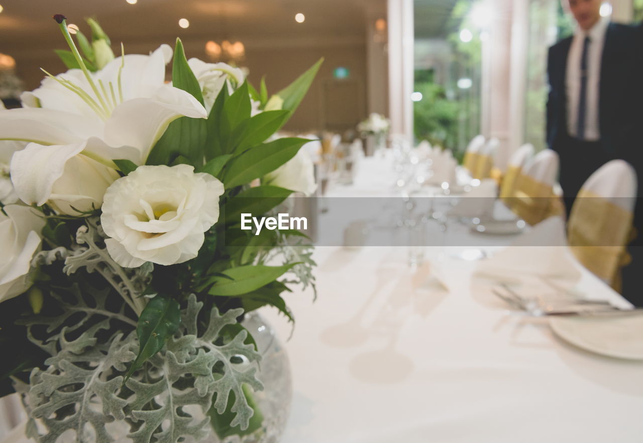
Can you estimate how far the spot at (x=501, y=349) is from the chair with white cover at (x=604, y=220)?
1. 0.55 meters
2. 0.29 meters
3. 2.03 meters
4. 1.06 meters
4

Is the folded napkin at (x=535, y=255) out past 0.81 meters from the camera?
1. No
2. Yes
2

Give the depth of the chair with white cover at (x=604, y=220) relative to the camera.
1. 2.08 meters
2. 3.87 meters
1

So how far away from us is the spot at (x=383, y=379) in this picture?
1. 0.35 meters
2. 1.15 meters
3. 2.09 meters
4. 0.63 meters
2

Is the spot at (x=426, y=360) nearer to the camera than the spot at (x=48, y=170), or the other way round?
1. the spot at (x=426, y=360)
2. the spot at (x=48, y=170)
2

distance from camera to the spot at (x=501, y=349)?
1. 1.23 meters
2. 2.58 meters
1

